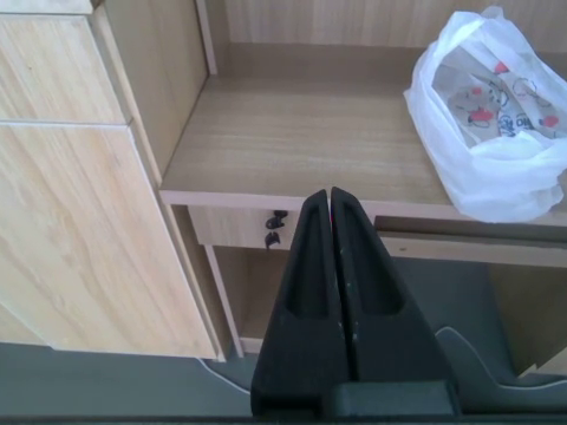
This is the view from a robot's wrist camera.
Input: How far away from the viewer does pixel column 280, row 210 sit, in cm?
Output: 58.7 centimeters
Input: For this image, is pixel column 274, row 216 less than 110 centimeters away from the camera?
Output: yes
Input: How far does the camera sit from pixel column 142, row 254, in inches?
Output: 26.5 inches
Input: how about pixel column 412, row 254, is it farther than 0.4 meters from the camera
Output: yes
